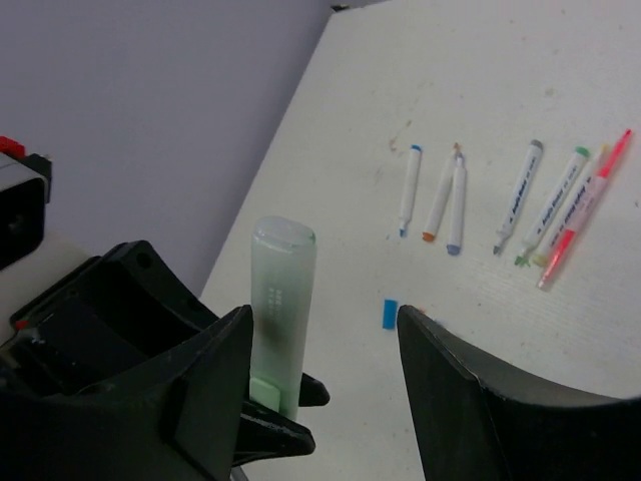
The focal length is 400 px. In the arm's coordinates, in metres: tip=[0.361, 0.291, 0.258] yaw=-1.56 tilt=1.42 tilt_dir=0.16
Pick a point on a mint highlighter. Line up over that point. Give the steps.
Mint highlighter: pixel (280, 301)
Where the gripper would land: (324, 294)
Offset right in the picture: about -0.002 m
Offset up in the picture: about -0.007 m
Picture right, in the arm's axes = (cos(yaw), sin(yaw)) = (cos(-1.56), sin(-1.56)) = (0.011, -1.000)
Picture up, in the arm's axes = (-sin(yaw), cos(yaw)) = (1.000, 0.011)
Move = offset right * picture right + offset up * picture up = -0.002 * (0.011, -1.000) + (-0.007) * (1.000, 0.011) = (-0.007, 0.002) m
Target = tip + move = (0.361, 0.291) + (-0.007, 0.002) = (0.354, 0.293) m
Distance to move = sqrt((-0.007)^2 + 0.002^2) = 0.007 m
Already lined up (within 0.02 m)? 0.007 < 0.02, so yes
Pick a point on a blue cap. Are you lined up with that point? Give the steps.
Blue cap: pixel (389, 314)
Where the gripper would land: (324, 294)
Offset right in the picture: about -0.133 m, after correcting for the viewing angle (in raw pixels, the point is right of the landing spot)
Offset up in the picture: about 0.076 m, after correcting for the viewing angle (in raw pixels, the point is below the landing spot)
Picture right, in the arm's axes = (cos(yaw), sin(yaw)) = (cos(-1.56), sin(-1.56)) = (0.011, -1.000)
Picture up, in the arm's axes = (-sin(yaw), cos(yaw)) = (1.000, 0.011)
Move = offset right * picture right + offset up * picture up = -0.133 * (0.011, -1.000) + 0.076 * (1.000, 0.011) = (0.075, 0.134) m
Target = tip + move = (0.361, 0.291) + (0.075, 0.134) = (0.436, 0.425) m
Distance to move = sqrt(0.075^2 + 0.134^2) = 0.154 m
Lined up (within 0.02 m)? 0.154 >= 0.02, so no
